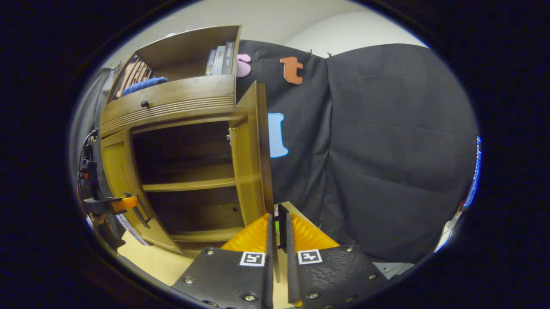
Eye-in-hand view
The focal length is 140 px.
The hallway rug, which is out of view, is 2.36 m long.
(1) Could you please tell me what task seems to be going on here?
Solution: Opening or closing a cabinet door
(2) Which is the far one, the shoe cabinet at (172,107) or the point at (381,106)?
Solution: The point at (381,106).
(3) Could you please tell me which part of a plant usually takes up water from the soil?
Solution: The roots
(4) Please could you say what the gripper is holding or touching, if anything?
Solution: The gripper seems to be at the lower edge of the open wooden cabinet door, though it's hard to tell whether it is gripping it.
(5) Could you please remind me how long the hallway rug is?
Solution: 2.36 m
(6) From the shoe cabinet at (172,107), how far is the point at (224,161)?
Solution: About 0.453 m.
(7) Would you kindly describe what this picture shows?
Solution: A fisheye view from a gripper shows a wooden cabinet with its doors open, next to a black cloth backdrop with a few colourful cut-out shapes on it.
